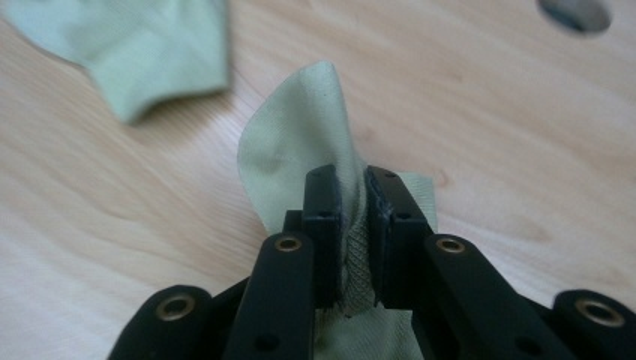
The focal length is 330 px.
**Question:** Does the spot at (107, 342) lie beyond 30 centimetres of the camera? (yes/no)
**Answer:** No.

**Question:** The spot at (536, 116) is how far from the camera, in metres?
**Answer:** 0.172 metres.

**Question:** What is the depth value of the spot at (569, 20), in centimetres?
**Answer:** 20.6 centimetres.

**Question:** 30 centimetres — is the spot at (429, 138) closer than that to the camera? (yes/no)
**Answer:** Yes.

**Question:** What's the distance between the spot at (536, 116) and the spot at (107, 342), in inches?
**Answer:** 8.6 inches.

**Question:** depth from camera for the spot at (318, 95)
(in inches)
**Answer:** 4.1 inches.

